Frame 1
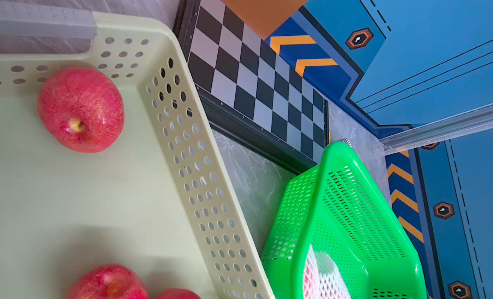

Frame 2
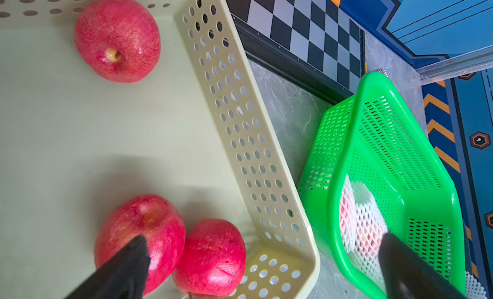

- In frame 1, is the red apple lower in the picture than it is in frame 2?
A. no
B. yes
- B.
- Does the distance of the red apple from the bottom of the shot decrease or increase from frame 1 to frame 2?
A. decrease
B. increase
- B.
